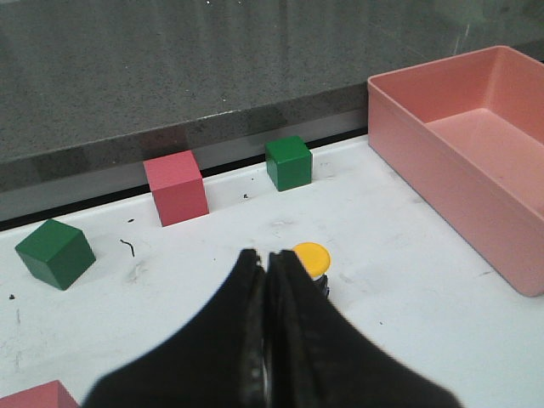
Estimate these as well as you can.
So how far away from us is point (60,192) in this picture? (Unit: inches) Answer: around 20.3 inches
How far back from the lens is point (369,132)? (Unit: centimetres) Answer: around 59.7 centimetres
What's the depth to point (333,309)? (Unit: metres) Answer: around 0.088 metres
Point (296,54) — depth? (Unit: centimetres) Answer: around 64.7 centimetres
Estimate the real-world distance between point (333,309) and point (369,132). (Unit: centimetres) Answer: around 53.4 centimetres
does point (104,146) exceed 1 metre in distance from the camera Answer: no
